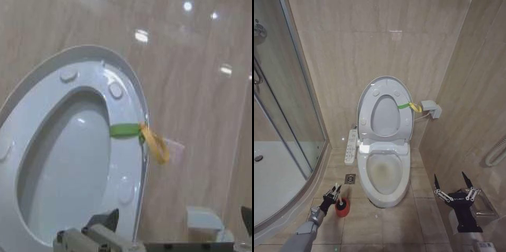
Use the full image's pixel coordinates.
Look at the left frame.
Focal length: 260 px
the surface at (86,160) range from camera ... 68.4 cm
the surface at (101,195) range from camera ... 64.9 cm
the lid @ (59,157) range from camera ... 69.0 cm
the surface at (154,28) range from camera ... 97.7 cm
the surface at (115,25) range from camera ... 100.1 cm
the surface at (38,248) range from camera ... 55.3 cm
